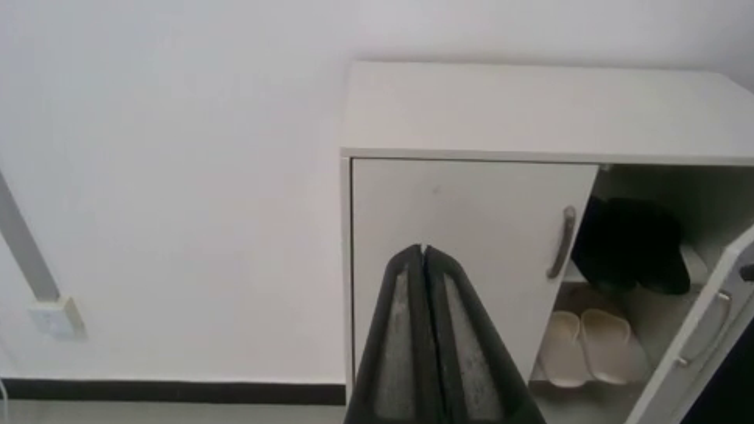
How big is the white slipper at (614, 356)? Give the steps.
Real size ≈ 13.9 cm
Endpoints: (601, 310), (623, 383)
Apparent size = √((623 - 601)² + (383 - 310)²) = 76 px
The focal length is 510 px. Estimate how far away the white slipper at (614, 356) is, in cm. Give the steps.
Depth = focal length × real size / apparent size = 510 × 13.9 / 76 = 93.3 cm
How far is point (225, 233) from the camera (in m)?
0.922
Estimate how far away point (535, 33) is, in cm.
71.8
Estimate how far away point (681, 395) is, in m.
0.766
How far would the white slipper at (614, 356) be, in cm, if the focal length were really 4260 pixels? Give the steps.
Depth = focal length × real size / apparent size = 4260 × 13.9 / 76 = 779.1 cm
